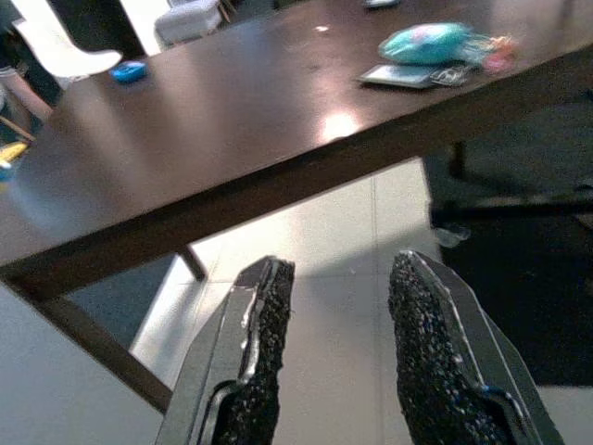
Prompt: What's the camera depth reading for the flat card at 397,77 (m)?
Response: 0.46 metres

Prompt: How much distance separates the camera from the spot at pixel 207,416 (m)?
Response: 0.06 metres

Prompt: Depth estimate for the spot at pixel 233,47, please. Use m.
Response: 0.86 metres

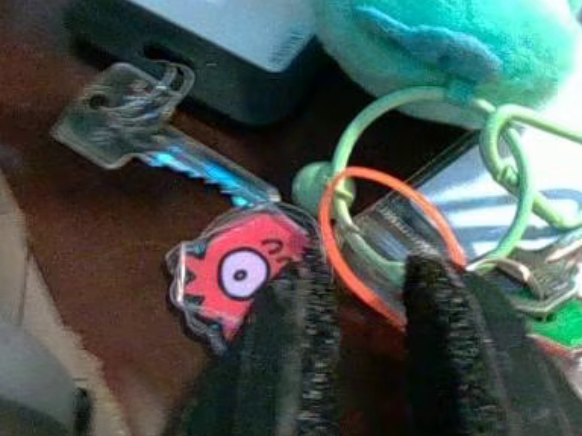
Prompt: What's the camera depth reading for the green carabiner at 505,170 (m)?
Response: 0.13 metres

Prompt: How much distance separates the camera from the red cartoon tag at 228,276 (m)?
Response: 0.13 metres

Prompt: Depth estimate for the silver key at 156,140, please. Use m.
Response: 0.15 metres

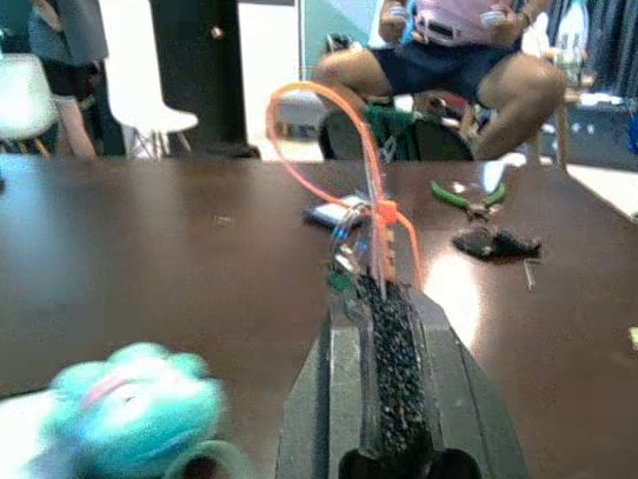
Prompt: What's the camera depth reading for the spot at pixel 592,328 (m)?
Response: 0.32 metres

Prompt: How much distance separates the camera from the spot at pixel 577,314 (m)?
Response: 0.33 metres

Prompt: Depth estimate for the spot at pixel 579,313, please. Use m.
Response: 0.33 metres

